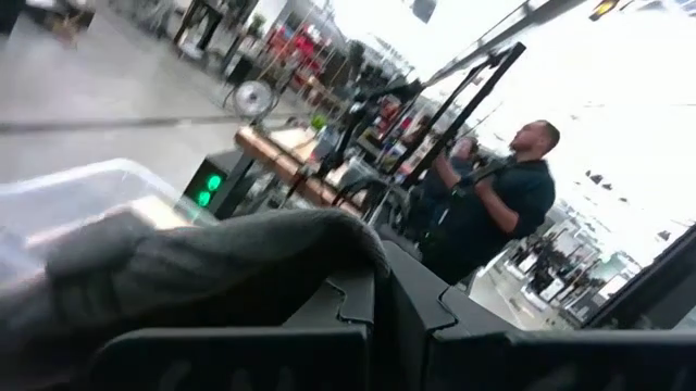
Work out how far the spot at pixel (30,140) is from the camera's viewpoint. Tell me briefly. The spot at pixel (30,140) lies at roughly 1.90 m from the camera.
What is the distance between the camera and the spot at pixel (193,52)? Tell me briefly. The spot at pixel (193,52) is at a depth of 4.79 m.
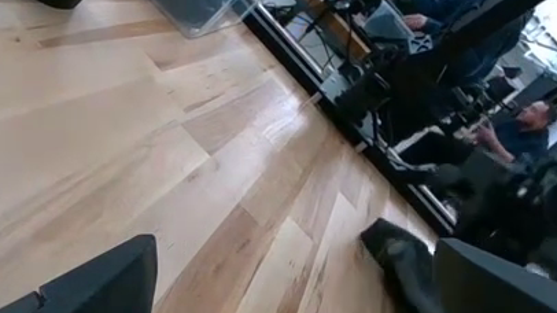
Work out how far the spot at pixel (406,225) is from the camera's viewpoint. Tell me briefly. The spot at pixel (406,225) lies at roughly 0.73 m from the camera.
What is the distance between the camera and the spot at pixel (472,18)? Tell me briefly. The spot at pixel (472,18) is at a depth of 0.64 m.
